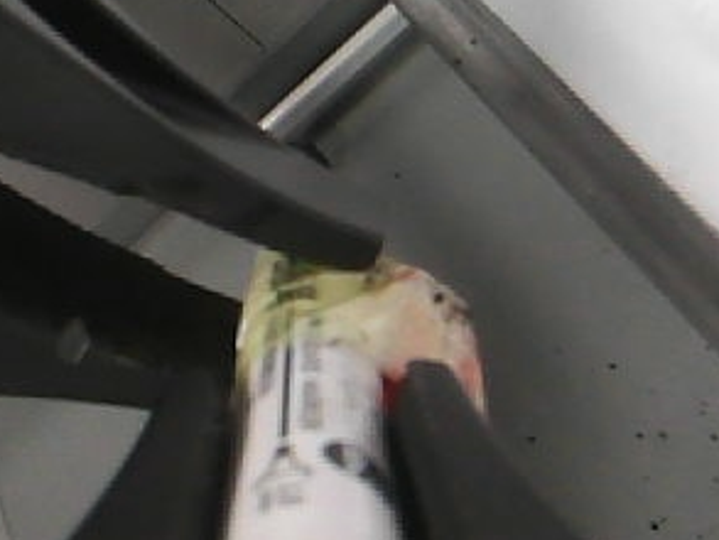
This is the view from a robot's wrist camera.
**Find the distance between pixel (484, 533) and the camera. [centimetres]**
Maybe 8.5 centimetres.

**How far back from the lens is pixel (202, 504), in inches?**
Close to 3.5 inches.

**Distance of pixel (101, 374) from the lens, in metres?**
About 0.147 metres from the camera.

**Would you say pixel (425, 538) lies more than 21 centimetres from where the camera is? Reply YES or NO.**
NO

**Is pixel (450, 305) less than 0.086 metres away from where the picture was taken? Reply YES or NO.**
NO

